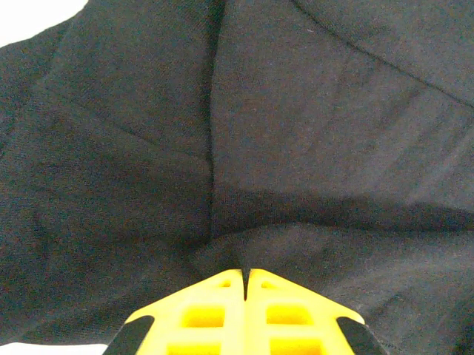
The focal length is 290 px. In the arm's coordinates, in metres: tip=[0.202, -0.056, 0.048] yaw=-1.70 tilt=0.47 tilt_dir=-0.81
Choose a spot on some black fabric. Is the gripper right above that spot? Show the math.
Black fabric: at (188, 140)
Spot straight below the gripper: (227, 263)
Error right in the picture ~ -0.013 m
Error up in the picture ~ 0.048 m
Picture right, in the arm's axes = (cos(yaw), sin(yaw)) = (cos(-1.70), sin(-1.70)) = (-0.129, -0.992)
Picture up, in the arm's axes = (-sin(yaw), cos(yaw)) = (0.992, -0.129)
Move = error right * picture right + error up * picture up = -0.013 * (-0.129, -0.992) + 0.048 * (0.992, -0.129) = (0.049, 0.007) m
Goal = tip + move = (0.202, -0.056) + (0.049, 0.007) = (0.251, -0.049) m
Distance to move = sqrt(0.049**2 + 0.007**2) = 0.049 m
Lined up (within 0.02 m)? 0.049 >= 0.02, so no
